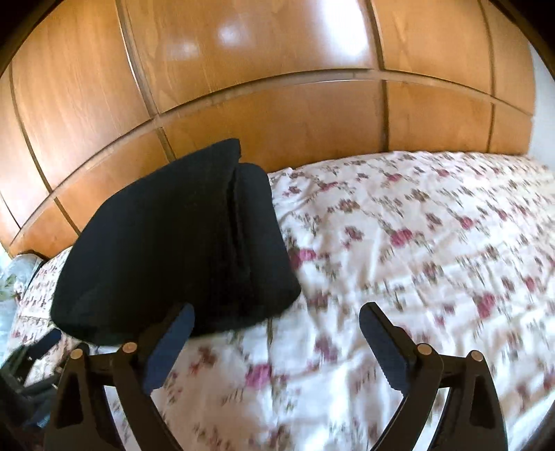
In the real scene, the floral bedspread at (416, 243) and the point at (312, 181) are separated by 16.6 centimetres, point to point.
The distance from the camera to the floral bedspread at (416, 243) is 17.5 centimetres.
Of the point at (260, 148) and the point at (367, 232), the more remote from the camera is the point at (260, 148).
